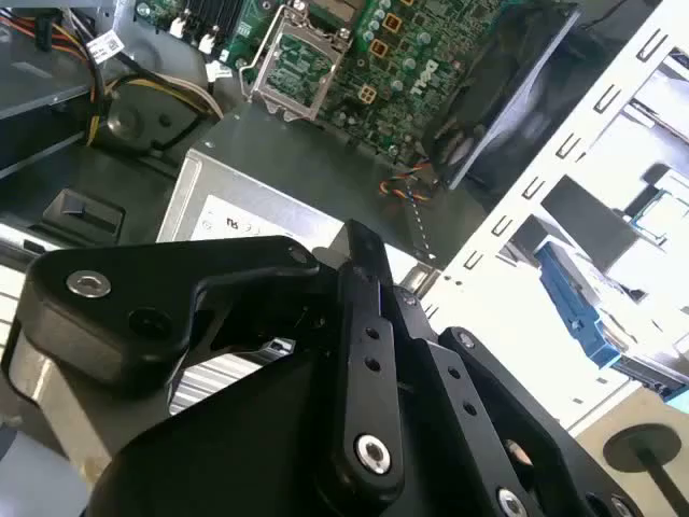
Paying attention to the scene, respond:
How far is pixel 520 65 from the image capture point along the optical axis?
197mm

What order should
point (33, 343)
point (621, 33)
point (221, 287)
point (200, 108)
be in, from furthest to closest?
point (200, 108)
point (621, 33)
point (221, 287)
point (33, 343)

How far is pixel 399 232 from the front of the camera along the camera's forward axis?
24.9cm

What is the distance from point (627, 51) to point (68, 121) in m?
0.31

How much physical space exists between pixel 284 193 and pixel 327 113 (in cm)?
14.0

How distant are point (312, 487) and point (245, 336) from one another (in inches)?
1.90

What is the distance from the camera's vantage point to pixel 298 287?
108 millimetres

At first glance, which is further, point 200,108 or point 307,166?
point 200,108

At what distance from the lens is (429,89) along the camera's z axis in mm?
320

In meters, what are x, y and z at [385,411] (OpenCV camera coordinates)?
(0.007, 0.026, 0.071)

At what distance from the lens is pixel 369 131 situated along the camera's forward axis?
0.34 meters

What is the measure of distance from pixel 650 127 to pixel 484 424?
36.5 cm

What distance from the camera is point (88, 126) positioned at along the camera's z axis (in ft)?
0.99

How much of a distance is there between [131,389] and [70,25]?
0.31 metres

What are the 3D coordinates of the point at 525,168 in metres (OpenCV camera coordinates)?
(0.081, -0.040, 0.189)

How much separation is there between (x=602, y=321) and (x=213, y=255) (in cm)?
28.7

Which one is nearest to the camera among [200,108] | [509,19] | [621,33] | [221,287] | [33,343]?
[33,343]

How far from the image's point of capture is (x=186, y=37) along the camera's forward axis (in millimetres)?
288

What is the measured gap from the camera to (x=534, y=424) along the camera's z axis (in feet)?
0.30

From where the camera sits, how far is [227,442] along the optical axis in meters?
0.06

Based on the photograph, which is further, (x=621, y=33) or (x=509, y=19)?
(x=509, y=19)

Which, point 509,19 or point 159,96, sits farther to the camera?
point 159,96

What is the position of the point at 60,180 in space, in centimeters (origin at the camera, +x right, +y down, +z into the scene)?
(-18.6, -5.1, 27.7)
